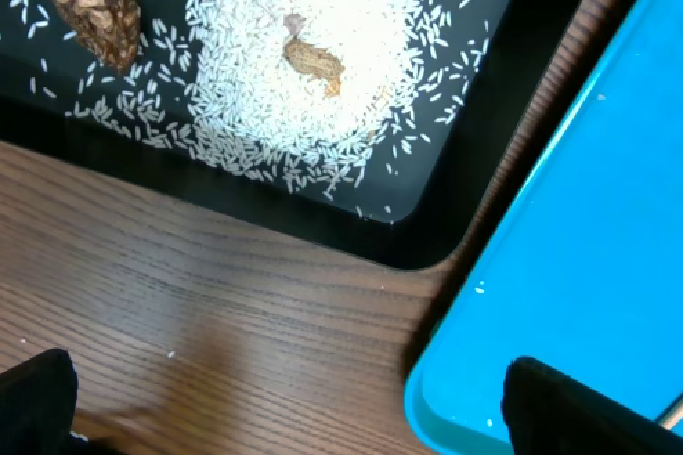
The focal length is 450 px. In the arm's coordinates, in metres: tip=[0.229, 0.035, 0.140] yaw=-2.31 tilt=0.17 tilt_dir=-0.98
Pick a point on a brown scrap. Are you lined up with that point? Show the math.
Brown scrap: pixel (98, 8)
Where the gripper would land: (279, 211)
Offset right in the picture ≈ -0.074 m
Offset up in the picture ≈ 0.088 m
Picture right, in the arm's axes = (cos(yaw), sin(yaw)) = (cos(-2.31), sin(-2.31)) = (-0.674, -0.739)
Picture up, in the arm's axes = (-sin(yaw), cos(yaw)) = (0.739, -0.674)
Move = offset right * picture right + offset up * picture up = -0.074 * (-0.674, -0.739) + 0.088 * (0.739, -0.674) = (0.115, -0.005) m
Target = tip + move = (0.229, 0.035) + (0.115, -0.005) = (0.344, 0.030) m
Length of the move = sqrt(0.115^2 + (-0.005)^2) = 0.115 m
Lined up (within 0.02 m)? 0.115 >= 0.02, so no
